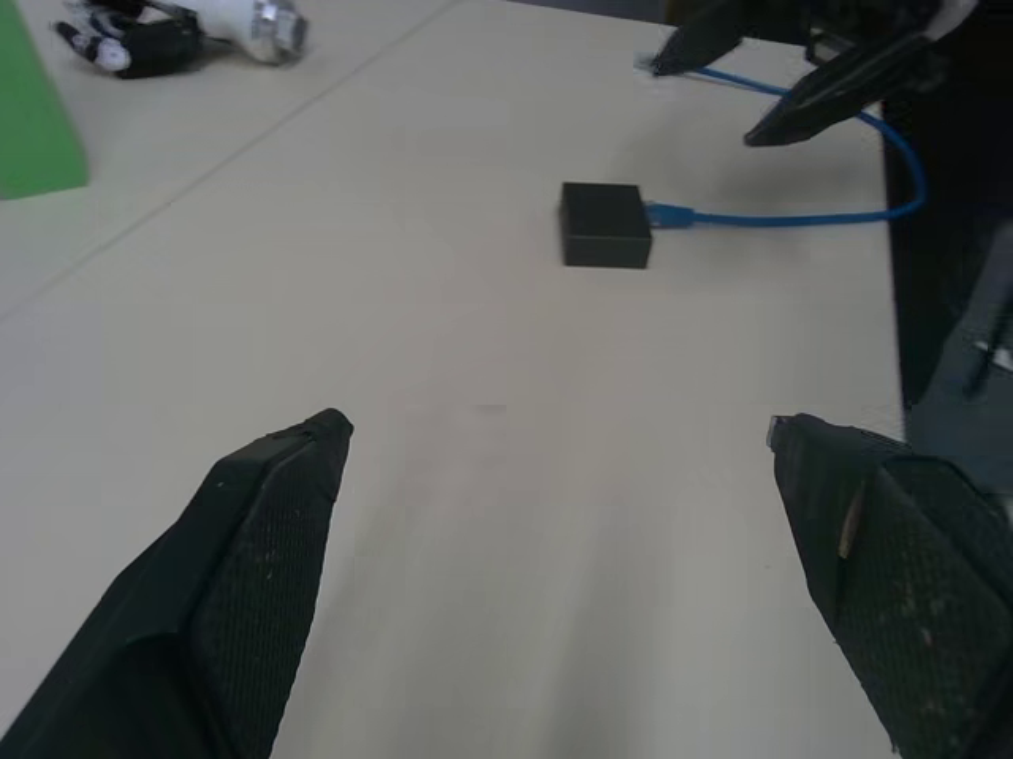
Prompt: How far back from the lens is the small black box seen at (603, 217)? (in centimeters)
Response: 32.0 centimeters

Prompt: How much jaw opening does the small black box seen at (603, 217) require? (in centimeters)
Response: 4.4 centimeters

